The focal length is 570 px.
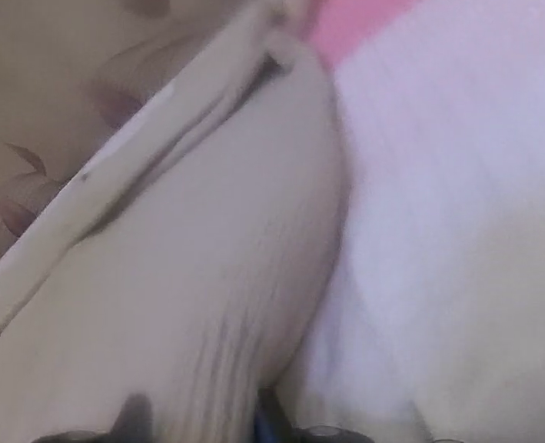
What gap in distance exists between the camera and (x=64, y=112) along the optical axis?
0.688m

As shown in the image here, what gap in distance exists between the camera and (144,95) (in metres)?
0.693

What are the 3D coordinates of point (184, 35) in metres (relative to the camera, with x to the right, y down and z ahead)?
(-0.101, -0.226, 0.662)

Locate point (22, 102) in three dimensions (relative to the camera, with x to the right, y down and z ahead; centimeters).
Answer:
(-31.3, -15.8, 67.2)

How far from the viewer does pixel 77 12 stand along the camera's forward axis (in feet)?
2.058

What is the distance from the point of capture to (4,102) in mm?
667

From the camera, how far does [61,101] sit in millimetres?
681

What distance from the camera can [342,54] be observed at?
33.1 centimetres

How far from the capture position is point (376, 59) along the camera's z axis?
0.292 meters

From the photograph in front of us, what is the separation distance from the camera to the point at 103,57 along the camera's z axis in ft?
2.168

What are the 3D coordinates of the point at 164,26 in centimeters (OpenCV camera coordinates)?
(-12.5, -23.6, 65.4)

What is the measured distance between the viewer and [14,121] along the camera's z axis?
0.681 metres
